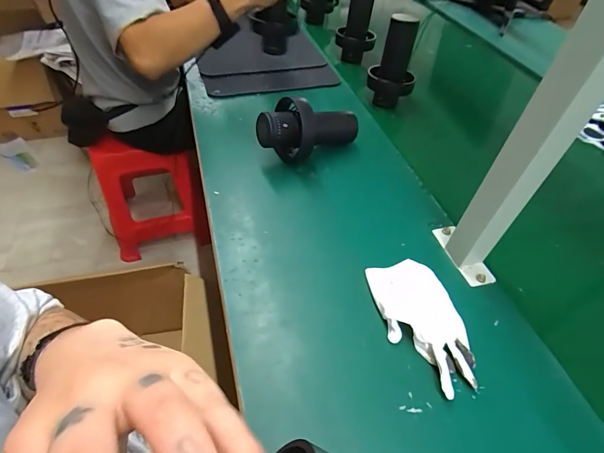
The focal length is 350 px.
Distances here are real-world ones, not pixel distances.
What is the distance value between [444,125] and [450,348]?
0.968m

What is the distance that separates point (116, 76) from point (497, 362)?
94.2 centimetres

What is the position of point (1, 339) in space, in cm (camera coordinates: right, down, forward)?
(-23.0, 8.6, 26.8)

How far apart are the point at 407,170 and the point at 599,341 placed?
571 mm

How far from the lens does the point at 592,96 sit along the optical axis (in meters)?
0.293

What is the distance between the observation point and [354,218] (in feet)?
1.719

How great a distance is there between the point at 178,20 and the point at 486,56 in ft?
2.853

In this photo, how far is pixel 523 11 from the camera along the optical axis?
111.5 cm

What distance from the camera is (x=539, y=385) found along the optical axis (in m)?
0.369

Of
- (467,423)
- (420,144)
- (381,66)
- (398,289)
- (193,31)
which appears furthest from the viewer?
(420,144)

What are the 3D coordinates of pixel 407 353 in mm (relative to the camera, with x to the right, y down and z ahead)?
(117, 142, 390)

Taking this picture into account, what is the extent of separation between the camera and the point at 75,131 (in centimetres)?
104.2

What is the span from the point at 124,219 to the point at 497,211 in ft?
3.900

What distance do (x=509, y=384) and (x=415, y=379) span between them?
0.102 meters

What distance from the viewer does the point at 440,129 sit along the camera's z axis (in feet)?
3.866

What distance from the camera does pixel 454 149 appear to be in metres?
1.188

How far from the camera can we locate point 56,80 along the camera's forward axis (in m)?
1.303

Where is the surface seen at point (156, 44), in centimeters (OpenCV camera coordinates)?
(-26.6, -33.3, 64.5)

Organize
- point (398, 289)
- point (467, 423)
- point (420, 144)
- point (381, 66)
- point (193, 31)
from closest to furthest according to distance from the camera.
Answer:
1. point (467, 423)
2. point (398, 289)
3. point (193, 31)
4. point (381, 66)
5. point (420, 144)

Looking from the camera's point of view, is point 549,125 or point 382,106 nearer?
point 549,125

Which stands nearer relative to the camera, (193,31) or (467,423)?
(467,423)

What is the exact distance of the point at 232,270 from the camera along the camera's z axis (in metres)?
0.452

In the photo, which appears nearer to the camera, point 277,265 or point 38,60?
point 277,265
